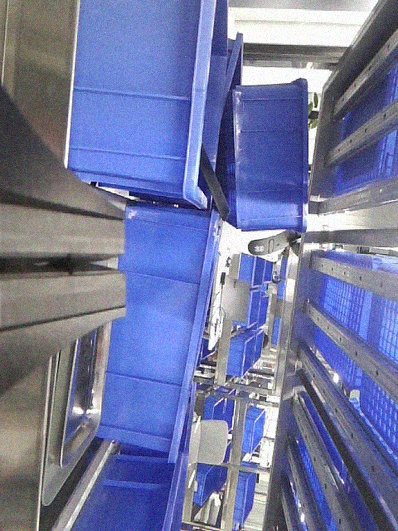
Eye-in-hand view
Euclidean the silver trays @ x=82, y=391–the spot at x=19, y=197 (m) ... 0.697
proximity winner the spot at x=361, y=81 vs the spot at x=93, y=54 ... spot at x=93, y=54
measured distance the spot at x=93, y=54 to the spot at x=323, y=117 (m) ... 0.929
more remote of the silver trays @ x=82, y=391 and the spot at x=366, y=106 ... spot at x=366, y=106
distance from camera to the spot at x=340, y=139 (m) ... 1.256
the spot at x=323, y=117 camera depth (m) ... 1.257
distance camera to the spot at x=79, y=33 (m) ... 0.483
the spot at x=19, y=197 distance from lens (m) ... 0.071
